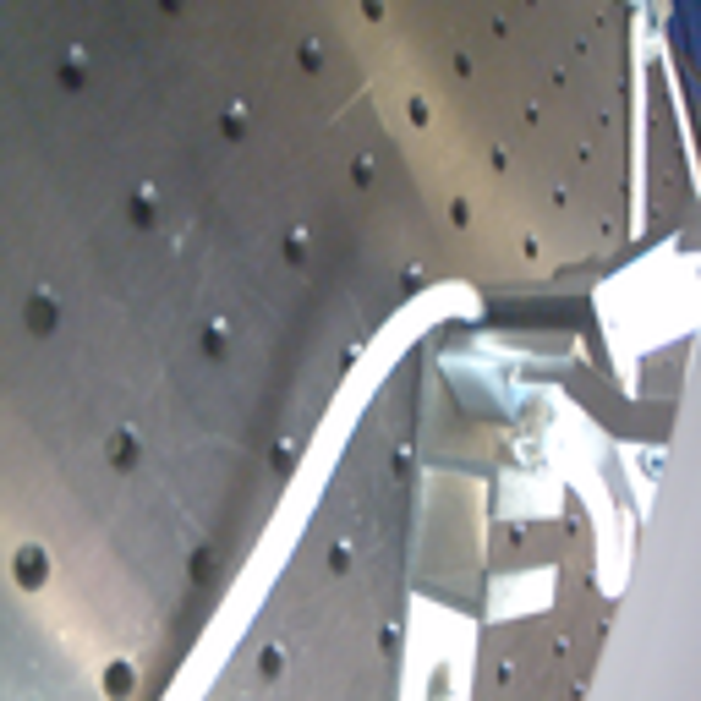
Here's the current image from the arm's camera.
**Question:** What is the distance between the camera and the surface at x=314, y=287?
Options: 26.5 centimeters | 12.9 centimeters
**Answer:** 12.9 centimeters

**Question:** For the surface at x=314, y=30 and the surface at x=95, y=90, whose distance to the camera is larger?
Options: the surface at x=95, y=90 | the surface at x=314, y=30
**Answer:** the surface at x=314, y=30

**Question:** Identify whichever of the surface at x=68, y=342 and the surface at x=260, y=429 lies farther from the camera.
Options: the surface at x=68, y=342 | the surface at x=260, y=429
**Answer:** the surface at x=260, y=429

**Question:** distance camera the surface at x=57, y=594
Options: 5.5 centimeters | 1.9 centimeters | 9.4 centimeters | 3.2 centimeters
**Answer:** 9.4 centimeters

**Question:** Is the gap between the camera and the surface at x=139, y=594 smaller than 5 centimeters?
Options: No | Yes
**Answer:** No

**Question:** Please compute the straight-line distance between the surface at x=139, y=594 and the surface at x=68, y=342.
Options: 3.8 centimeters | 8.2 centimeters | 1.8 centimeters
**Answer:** 3.8 centimeters

